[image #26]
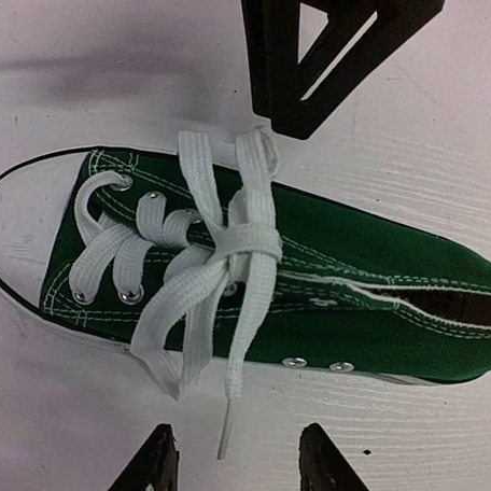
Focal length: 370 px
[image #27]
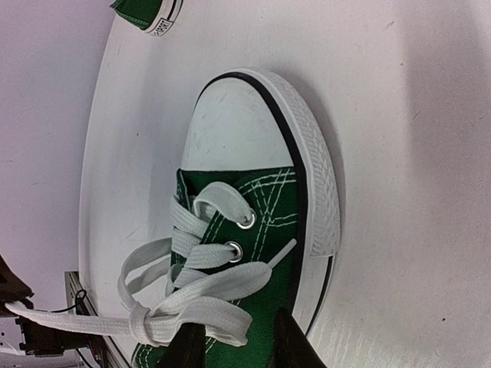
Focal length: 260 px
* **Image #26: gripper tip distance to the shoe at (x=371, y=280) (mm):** 64
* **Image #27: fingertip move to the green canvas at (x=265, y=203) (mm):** right by 8, then up by 34, then forward by 30
